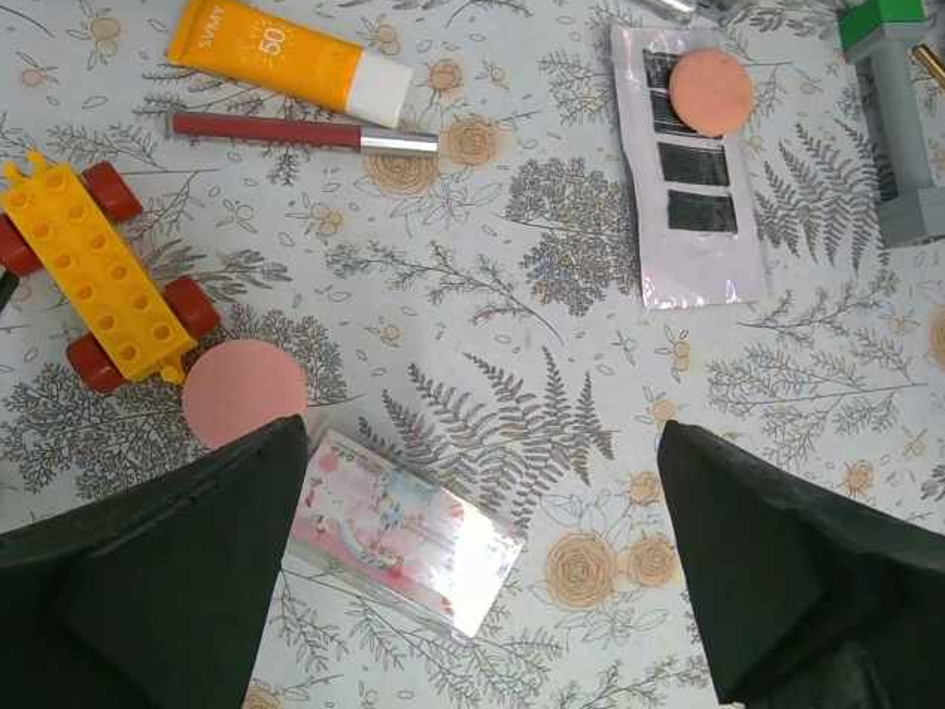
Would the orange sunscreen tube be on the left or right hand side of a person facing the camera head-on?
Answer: right
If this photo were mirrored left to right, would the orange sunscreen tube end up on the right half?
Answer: yes
